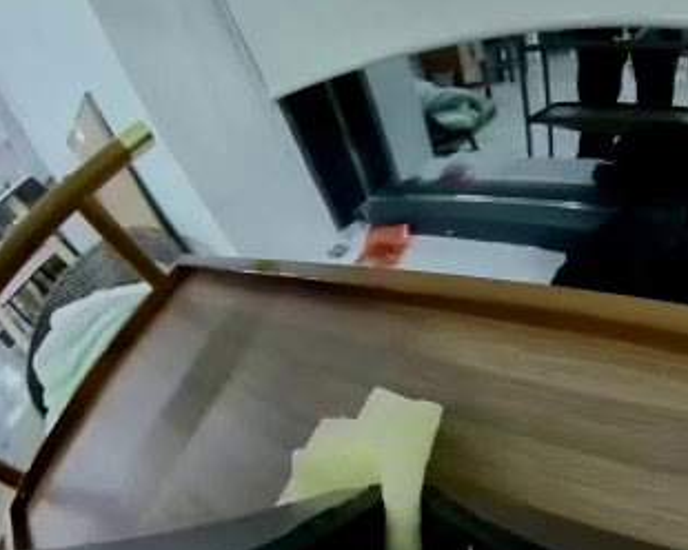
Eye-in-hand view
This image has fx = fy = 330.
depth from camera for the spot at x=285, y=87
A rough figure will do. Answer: Roughly 60 cm from the viewpoint.
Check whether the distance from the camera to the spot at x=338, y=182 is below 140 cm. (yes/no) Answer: Yes.
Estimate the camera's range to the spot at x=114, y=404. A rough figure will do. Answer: Maybe 23 cm.
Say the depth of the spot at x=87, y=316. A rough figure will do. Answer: Maybe 71 cm.
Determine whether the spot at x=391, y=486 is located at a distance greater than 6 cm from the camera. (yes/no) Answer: Yes.
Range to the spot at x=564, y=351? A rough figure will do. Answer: I'd say 11 cm.
